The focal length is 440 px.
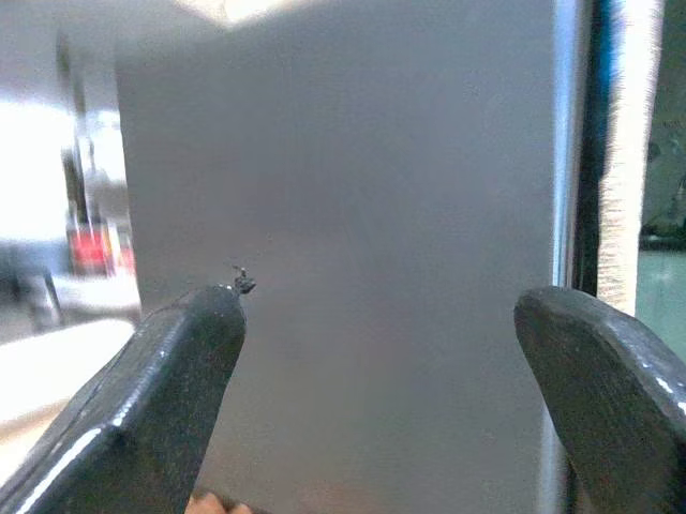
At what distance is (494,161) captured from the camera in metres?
0.279

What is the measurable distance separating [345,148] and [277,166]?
0.062 m

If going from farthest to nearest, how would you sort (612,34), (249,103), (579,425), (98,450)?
(249,103)
(612,34)
(579,425)
(98,450)

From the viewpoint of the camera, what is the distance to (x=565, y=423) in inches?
3.19

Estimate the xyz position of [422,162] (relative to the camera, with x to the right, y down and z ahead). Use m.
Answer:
(0.051, -0.067, 0.298)

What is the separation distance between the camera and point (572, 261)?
27.2 centimetres

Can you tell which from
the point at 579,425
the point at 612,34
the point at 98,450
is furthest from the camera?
the point at 612,34

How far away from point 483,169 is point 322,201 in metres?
0.121

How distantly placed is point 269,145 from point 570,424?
1.024 feet

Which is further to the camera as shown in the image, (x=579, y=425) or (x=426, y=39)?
(x=426, y=39)

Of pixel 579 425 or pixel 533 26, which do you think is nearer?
pixel 579 425

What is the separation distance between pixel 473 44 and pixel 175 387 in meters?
0.281

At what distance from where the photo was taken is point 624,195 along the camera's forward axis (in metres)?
0.262

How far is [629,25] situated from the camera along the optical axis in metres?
0.246

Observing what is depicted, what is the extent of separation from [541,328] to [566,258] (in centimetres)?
20.7

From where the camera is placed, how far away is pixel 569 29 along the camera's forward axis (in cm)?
25.3

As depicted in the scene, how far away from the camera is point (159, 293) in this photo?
0.428 m

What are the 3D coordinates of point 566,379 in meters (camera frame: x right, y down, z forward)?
(0.040, 0.022, 0.081)

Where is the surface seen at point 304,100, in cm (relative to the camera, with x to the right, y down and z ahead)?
(-3.3, -12.1, 32.8)

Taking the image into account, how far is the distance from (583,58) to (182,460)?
290mm

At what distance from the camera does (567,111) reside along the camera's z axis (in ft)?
0.858

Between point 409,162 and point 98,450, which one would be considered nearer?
point 98,450

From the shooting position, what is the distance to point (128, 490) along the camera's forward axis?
58mm
